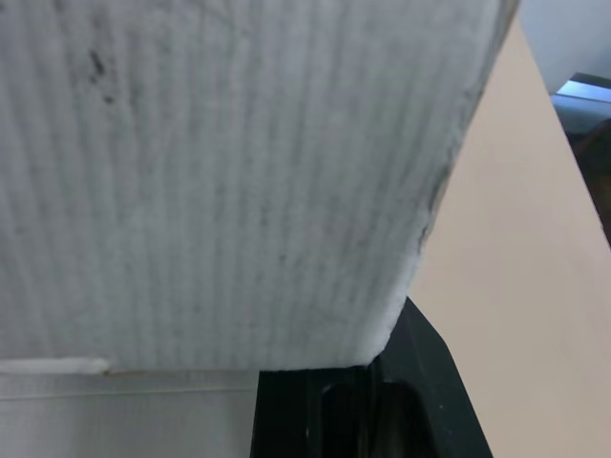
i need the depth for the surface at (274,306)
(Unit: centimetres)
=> about 5.4 centimeters
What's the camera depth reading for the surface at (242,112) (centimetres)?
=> about 4.5 centimeters
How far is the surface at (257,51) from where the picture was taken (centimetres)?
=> about 4.2 centimeters
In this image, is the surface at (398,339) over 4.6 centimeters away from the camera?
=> yes
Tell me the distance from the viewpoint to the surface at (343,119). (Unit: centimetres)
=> about 4.7 centimeters
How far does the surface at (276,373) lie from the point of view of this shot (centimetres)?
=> about 5.9 centimeters
